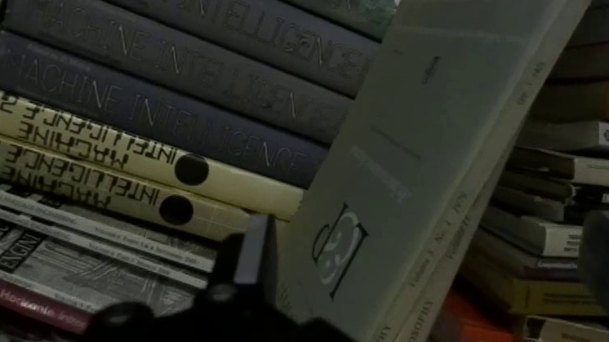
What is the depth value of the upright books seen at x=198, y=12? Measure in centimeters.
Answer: 36.9cm
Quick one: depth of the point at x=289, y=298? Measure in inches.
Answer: 12.9in
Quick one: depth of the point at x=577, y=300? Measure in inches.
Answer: 17.6in
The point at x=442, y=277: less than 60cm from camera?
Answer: Yes
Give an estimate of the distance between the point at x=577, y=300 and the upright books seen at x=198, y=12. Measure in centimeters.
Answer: 36.7cm
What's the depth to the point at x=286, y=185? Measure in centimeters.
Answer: 40.6cm
